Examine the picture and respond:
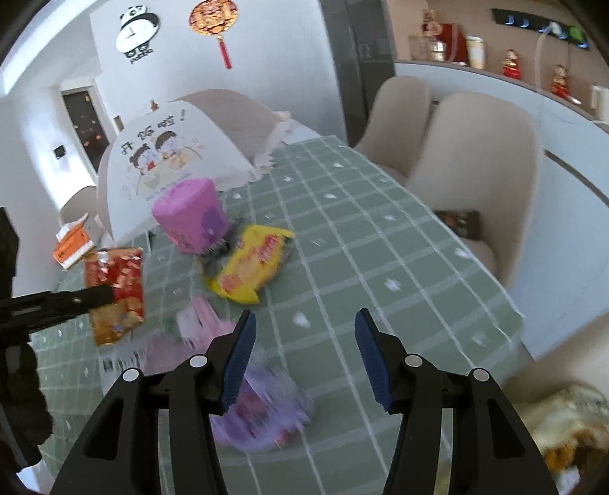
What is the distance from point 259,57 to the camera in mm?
1419

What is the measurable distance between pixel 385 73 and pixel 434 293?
1.422m

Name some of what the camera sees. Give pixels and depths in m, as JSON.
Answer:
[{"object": "tabletop", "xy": [382, 243], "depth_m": 0.276}]

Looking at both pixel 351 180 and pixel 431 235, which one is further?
pixel 351 180

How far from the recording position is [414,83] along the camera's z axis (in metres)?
0.716

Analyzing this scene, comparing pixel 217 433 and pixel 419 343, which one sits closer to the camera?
pixel 217 433

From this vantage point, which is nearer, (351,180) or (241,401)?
(241,401)

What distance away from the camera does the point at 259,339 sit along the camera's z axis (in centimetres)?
21.9

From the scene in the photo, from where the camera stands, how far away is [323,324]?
21.7 centimetres

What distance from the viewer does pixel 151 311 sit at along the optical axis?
0.886ft

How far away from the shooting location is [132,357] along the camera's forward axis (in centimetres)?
19.5

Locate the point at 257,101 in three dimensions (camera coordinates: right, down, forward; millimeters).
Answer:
(-379, -1192, 1665)

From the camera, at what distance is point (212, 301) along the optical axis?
264mm

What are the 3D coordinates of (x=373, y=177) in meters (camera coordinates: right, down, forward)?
(0.118, -0.122, 0.390)

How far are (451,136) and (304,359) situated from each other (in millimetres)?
749

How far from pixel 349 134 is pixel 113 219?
196.0 cm

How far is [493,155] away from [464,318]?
0.618 meters

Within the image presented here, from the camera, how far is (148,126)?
1.385ft
